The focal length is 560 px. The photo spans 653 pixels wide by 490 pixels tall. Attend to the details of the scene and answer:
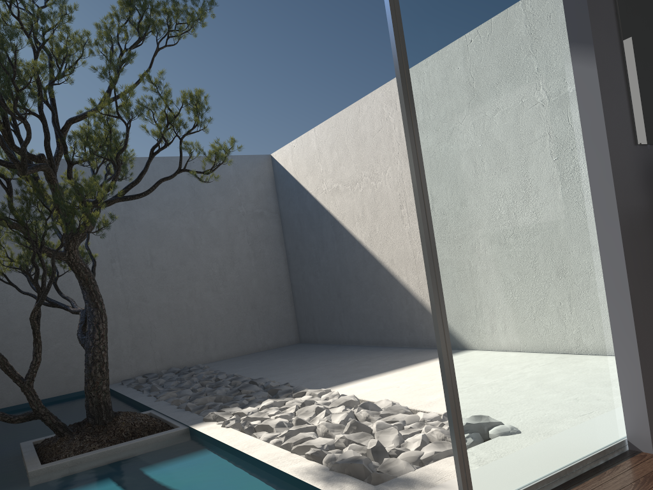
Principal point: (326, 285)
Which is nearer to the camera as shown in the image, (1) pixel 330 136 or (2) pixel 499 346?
(2) pixel 499 346

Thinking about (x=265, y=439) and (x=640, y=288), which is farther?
(x=265, y=439)

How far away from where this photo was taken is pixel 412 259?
5825 millimetres

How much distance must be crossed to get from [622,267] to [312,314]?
5.72 metres

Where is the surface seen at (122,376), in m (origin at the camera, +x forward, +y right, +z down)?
(6.89, -2.49, 1.10)

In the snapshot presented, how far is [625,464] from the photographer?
214 cm

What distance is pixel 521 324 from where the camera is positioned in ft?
6.65

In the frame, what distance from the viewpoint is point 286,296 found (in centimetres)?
812

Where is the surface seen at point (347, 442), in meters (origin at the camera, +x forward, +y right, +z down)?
(2.89, 0.11, 0.80)

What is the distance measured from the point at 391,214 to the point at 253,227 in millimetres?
2567

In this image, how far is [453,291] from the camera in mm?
1870

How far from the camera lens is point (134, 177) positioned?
7123 millimetres

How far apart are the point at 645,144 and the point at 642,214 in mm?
290

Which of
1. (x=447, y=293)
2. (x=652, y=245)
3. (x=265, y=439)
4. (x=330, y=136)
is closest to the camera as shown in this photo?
(x=447, y=293)

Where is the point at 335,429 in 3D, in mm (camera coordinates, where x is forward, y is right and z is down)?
(3188, 49, 808)

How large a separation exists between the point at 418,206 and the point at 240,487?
1.67 m

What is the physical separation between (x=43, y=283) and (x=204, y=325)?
3.96 meters

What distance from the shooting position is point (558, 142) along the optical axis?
2207mm

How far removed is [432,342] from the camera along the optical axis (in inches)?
226

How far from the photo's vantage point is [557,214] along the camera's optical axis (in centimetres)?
217

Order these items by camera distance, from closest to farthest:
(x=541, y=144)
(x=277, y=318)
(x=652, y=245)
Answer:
(x=541, y=144) < (x=652, y=245) < (x=277, y=318)

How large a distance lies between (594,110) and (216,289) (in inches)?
236

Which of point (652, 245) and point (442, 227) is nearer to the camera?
point (442, 227)
